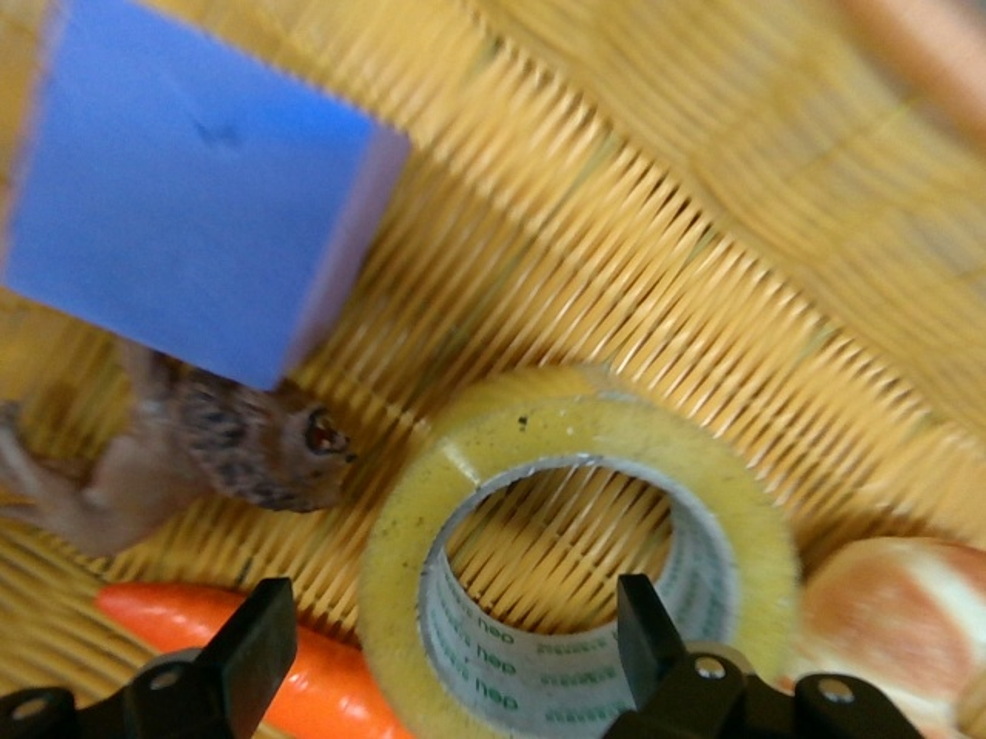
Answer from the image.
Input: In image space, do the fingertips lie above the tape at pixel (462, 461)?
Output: no
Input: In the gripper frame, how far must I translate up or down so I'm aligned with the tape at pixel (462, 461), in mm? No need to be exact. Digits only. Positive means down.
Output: -41
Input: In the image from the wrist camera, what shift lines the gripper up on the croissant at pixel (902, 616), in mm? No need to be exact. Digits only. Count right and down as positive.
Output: +121, +6
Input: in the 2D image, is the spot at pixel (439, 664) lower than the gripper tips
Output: yes
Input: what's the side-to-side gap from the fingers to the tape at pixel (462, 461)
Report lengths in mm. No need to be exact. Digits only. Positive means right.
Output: +3
